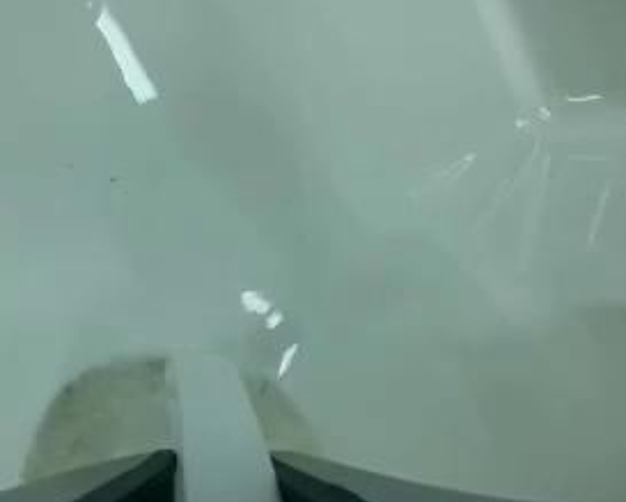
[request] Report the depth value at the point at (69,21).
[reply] 13.5 centimetres
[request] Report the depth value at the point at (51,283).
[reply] 12.9 centimetres
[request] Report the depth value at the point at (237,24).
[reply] 20.6 centimetres
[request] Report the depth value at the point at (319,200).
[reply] 24.9 centimetres
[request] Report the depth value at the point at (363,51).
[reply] 28.9 centimetres
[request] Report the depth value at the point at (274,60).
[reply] 22.4 centimetres
